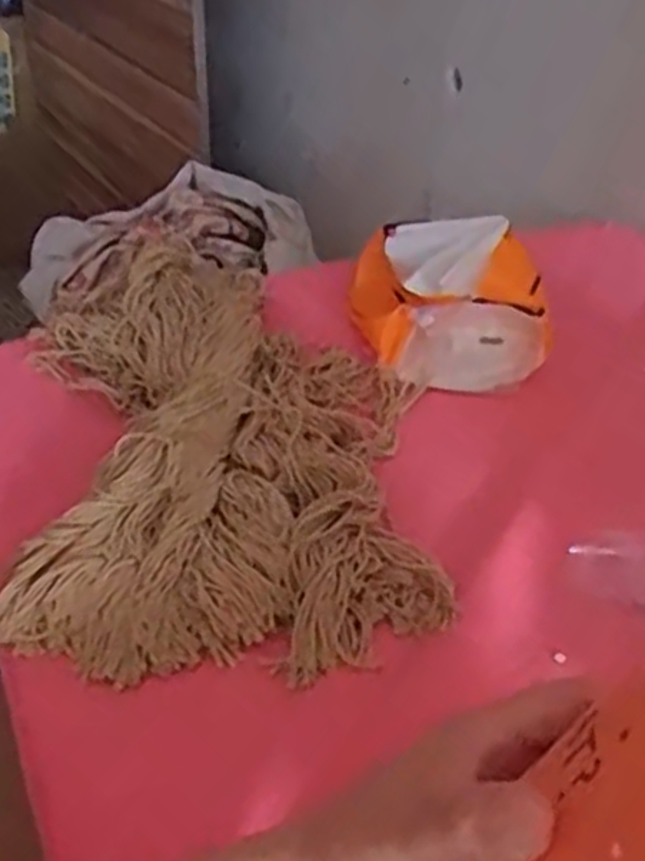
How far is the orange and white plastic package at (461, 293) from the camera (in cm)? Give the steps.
Edges: (349, 303), (547, 304)
Physical size ≈ 13.6 cm
Size in pixels = √((547 - 349)² + (304 - 303)²) = 198 px
Focal length ≈ 930 px
Depth = focal length × physical size / size in pixels = 930 × 13.6 / 198 = 63.9 cm
